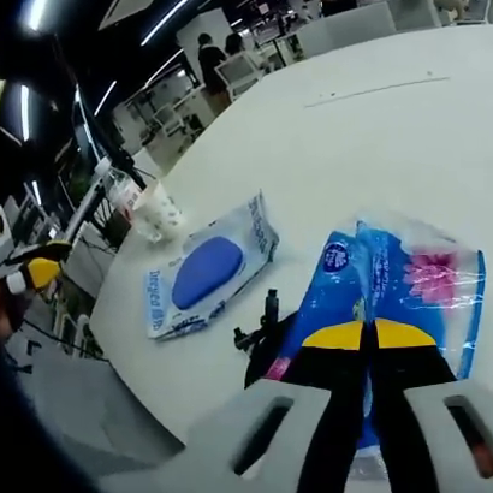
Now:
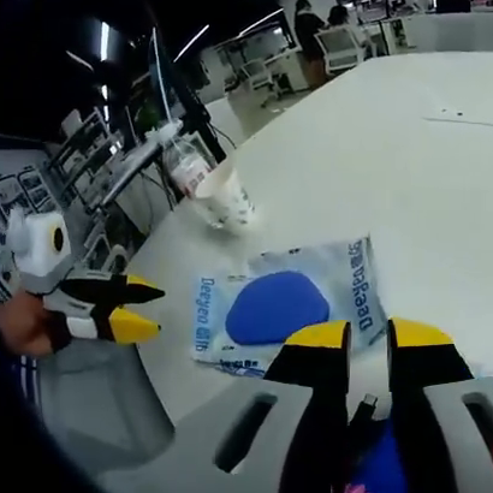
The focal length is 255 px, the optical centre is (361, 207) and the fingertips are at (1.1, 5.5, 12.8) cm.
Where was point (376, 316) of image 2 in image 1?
[269, 236]
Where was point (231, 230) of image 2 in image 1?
[167, 236]
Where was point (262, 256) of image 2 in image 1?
[190, 237]
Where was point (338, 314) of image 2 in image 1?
[248, 252]
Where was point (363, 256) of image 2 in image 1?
[258, 205]
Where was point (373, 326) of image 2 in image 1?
[268, 243]
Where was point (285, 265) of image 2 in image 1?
[207, 236]
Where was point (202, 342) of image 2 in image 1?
[157, 321]
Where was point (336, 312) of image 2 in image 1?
[246, 251]
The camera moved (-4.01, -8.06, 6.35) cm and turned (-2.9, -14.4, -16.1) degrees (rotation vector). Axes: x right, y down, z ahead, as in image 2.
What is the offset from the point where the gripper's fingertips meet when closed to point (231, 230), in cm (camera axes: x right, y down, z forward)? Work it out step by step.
In image 1: (167, 236)
Lens distortion: too large to triangulate
Estimated depth ≈ 31.0 cm
Right of the camera ≈ -17.5 cm
Down from the camera ≈ 3.1 cm
Offset = (right, down, depth) − fingertips = (-17.5, 3.1, 31.0) − (1.1, 5.5, 12.8) = (-18.6, -2.4, 18.2) cm
If I closed now, would that point be between the fingertips? no
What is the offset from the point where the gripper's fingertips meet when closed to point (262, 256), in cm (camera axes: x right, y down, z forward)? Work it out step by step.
In image 1: (190, 237)
Lens distortion: too large to triangulate
Estimated depth ≈ 25.6 cm
Right of the camera ≈ -10.6 cm
Down from the camera ≈ 5.4 cm
Offset = (right, down, depth) − fingertips = (-10.6, 5.4, 25.6) − (1.1, 5.5, 12.8) = (-11.7, -0.1, 12.8) cm
If I closed now, would that point be between the fingertips? no
